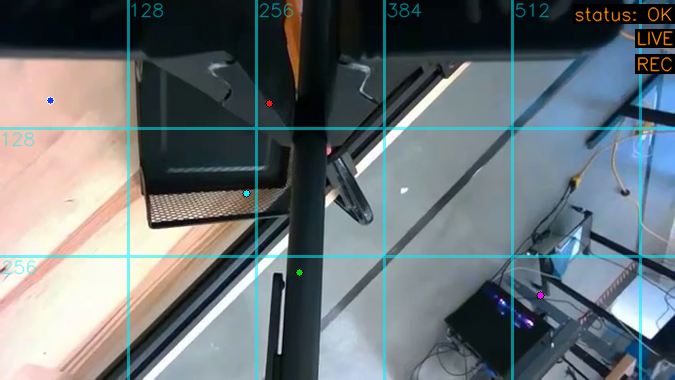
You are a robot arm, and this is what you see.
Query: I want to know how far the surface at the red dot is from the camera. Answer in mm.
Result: 77 millimetres
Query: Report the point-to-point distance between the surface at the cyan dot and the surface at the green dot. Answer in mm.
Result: 190 millimetres
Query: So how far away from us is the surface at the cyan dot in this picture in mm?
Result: 269 millimetres
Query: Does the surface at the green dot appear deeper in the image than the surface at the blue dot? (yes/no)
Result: no
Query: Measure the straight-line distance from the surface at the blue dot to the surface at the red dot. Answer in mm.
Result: 195 millimetres
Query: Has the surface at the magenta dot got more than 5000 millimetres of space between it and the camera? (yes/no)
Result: no
